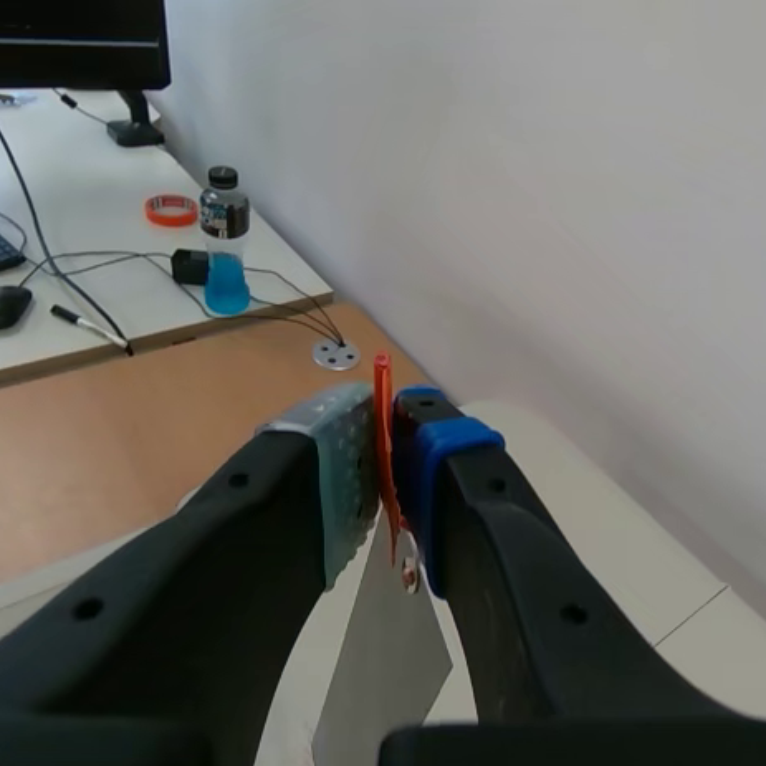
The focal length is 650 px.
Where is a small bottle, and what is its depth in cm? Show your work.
Position in the image: (225, 205)
Opposite edges: (225, 167), (225, 313)
Size in pixels = 313 - 167 = 146 px
True size: about 22.3 cm
Distance = focal length * true size / size in pixels = 650 * 22.3 / 146 = 99.3 cm
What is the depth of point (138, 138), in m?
1.389
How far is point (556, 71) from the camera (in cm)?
65.4
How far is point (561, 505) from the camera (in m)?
0.564
